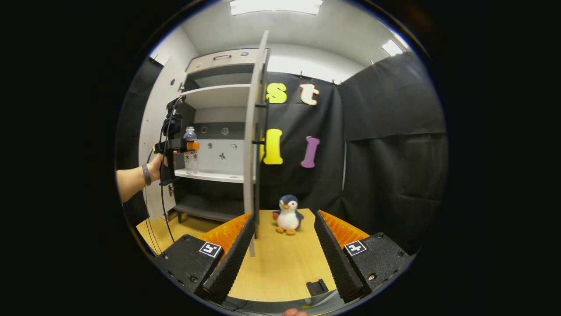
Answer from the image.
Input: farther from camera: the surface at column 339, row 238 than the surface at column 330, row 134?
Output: no
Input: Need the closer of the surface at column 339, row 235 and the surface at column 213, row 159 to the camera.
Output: the surface at column 339, row 235
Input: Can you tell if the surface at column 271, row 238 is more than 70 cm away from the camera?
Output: no
